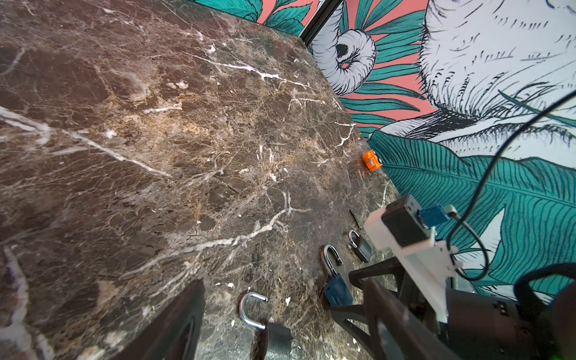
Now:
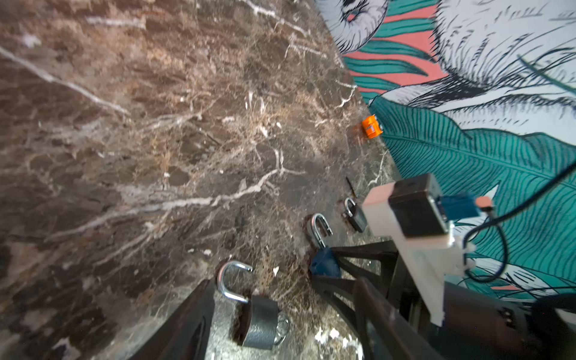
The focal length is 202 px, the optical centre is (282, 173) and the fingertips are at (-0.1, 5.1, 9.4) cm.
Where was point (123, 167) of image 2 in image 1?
[168, 219]
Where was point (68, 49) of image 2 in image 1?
[132, 135]
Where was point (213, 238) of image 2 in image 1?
[235, 272]
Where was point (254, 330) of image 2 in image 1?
[271, 353]
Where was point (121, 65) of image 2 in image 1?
[165, 140]
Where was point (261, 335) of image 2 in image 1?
[277, 358]
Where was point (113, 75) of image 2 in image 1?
[161, 149]
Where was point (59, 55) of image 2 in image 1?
[127, 141]
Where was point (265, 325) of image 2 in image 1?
[280, 350]
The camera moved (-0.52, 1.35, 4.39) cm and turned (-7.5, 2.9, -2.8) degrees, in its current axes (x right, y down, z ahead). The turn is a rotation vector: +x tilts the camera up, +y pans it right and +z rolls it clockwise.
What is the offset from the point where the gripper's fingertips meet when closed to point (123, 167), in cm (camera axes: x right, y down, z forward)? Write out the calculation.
Match in image 1: (168, 219)
Lens distortion: small
With the camera's turn undone = (168, 219) rotated by (7.5, -2.9, 2.8) degrees = (155, 187)
Disparity in x = 155 − 123 = 32 px
Pixels from centre = 155 − 282 = -127 px
Depth = (focal length × move right − pixels from centre × move ahead) ÷ disparity = (202 × (-0.52) − (-127) × 4.39) ÷ 32 = (-105.04 − (-557.53)) ÷ 32 = 452.49 ÷ 32 = 14.1 cm
Right of the camera = (x − centre x) × depth ÷ focal length = (123 − 282) × 14.1 ÷ 202 = -11.1 cm
Down from the camera = (y − centre y) × depth ÷ focal length = (167 − 173) × 14.1 ÷ 202 = -0.4 cm
Offset = (right, down, depth) − fingertips = (-11.1, -0.4, 14.1) − (-0.1, 5.1, 9.4) = (-11.0, -5.5, 4.7) cm
Would closing now pinch that exact spot? no
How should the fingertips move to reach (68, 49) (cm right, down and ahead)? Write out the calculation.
Match in image 1: (132, 135)
Lens distortion: small, but non-square pixels can throw off triangulation
Depth by eye ≈ 14.2 cm
Right of the camera ≈ -15.0 cm
Down from the camera ≈ -8.2 cm
Offset = (right, down, depth) − fingertips = (-15.0, -8.2, 14.2) − (-0.1, 5.1, 9.4) = (-14.9, -13.3, 4.8) cm
Would closing now pinch that exact spot? no
